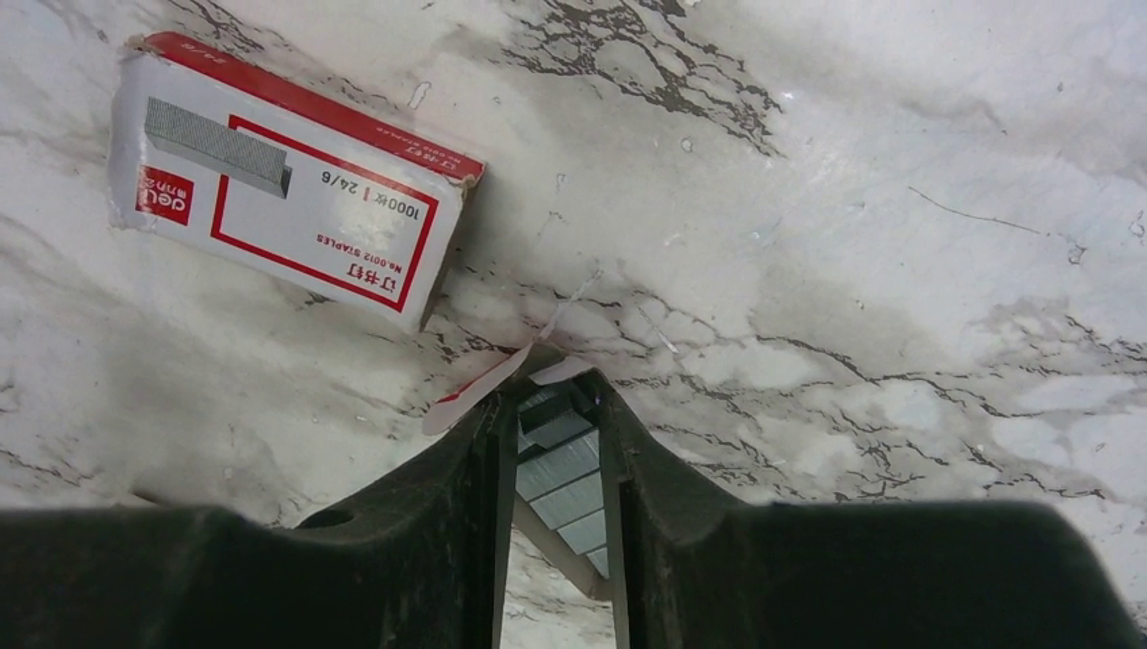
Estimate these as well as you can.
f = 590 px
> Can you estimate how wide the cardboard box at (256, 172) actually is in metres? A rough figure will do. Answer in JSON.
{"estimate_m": 0.04}
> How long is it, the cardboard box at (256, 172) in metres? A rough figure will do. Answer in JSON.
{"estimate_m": 0.07}
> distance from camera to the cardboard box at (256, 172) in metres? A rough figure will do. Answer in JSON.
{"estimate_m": 0.12}
